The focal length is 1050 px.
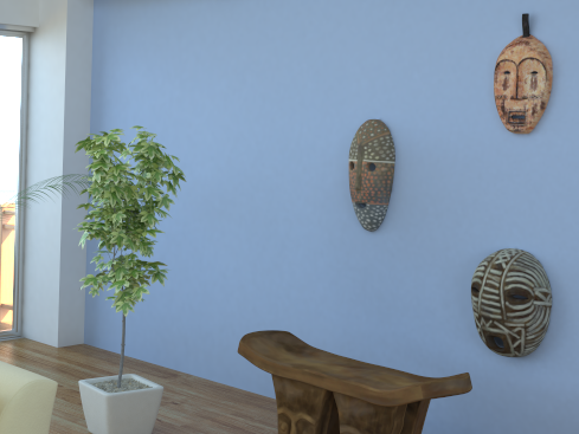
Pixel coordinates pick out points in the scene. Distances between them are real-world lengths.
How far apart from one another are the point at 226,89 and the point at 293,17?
0.60 meters

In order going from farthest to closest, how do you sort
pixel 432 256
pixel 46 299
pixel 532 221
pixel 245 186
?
pixel 46 299
pixel 245 186
pixel 432 256
pixel 532 221

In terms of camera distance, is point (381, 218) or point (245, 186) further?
point (245, 186)

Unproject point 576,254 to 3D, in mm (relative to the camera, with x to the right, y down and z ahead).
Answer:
(1168, 152, 4371)

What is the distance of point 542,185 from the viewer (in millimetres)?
4452

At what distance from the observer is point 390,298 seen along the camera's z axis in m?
5.02

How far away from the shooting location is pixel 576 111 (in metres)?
4.34

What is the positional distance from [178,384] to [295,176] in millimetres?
1336

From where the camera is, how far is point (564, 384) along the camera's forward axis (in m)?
4.44

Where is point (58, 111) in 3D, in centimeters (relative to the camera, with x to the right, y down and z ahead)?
(-143, -65, 643)

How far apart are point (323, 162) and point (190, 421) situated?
142 centimetres

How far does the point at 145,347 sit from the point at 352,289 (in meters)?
1.65

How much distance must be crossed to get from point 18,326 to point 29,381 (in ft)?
12.3

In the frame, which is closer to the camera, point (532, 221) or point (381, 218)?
point (532, 221)

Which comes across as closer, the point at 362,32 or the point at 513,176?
the point at 513,176

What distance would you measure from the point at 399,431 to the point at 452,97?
1.51 metres

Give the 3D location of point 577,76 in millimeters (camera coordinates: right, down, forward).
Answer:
(1173, -577, 4323)

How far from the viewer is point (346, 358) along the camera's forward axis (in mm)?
4578

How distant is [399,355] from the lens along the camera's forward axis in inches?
197

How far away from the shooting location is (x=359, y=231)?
5.13m

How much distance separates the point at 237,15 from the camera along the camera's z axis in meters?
5.62

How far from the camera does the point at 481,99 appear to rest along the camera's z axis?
182 inches

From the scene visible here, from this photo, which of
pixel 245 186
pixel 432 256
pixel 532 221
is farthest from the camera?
pixel 245 186
